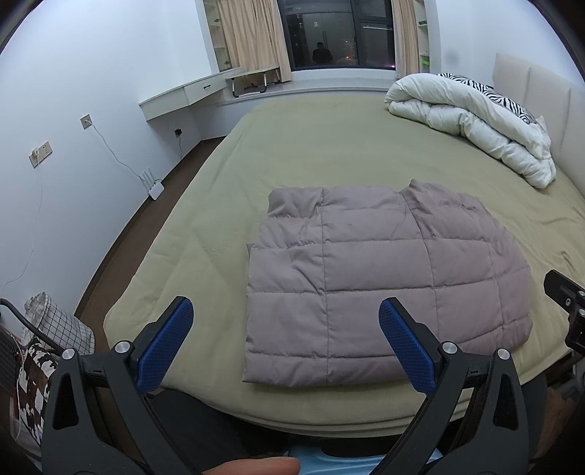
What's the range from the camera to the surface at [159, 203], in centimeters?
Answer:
Looks like 181.4 centimeters.
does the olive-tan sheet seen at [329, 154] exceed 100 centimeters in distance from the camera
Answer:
no
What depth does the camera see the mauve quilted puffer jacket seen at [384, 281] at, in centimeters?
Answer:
Somewhere near 24.6 centimeters.
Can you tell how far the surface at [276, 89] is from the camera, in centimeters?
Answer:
Its depth is about 219.6 centimeters.
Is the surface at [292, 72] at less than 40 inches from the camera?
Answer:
no
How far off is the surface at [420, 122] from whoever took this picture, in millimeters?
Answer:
897 millimeters.
